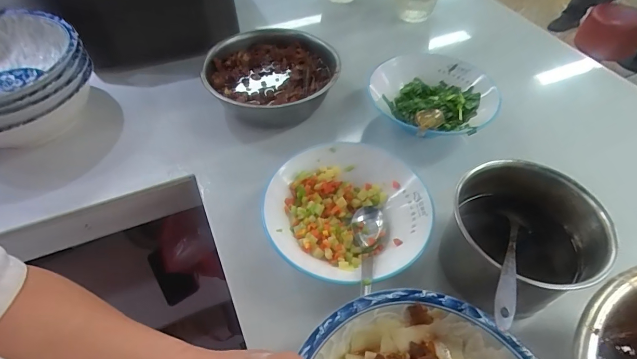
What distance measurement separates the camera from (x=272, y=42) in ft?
2.092

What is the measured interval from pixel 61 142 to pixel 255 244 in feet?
1.257

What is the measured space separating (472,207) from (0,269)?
484 millimetres

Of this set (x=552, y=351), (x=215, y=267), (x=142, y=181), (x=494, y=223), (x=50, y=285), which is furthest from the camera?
(x=215, y=267)

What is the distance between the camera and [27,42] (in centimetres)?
59.3

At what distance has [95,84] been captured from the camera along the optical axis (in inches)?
26.81

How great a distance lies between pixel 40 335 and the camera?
0.298m

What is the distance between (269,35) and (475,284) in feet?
1.656

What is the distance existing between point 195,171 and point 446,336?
396 mm

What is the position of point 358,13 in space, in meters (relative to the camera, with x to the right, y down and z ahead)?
(0.092, -0.382, 0.850)

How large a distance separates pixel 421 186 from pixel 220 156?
0.303 metres

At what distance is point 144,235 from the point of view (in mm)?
951

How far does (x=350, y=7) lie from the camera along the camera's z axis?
2.911 ft

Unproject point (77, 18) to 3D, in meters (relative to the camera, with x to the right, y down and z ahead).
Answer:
(-0.428, -0.286, 0.655)

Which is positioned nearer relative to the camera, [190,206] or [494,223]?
[494,223]

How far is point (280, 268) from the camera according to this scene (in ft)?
1.448

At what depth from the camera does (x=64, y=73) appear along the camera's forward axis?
521mm

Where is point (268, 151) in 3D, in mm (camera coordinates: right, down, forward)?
(-78, -43, 574)

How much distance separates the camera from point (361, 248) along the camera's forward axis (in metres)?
0.430

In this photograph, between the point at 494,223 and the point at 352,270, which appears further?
the point at 494,223

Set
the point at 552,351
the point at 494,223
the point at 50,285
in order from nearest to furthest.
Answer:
the point at 50,285
the point at 552,351
the point at 494,223

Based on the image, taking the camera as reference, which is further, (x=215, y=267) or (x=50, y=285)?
(x=215, y=267)

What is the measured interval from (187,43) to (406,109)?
403 mm
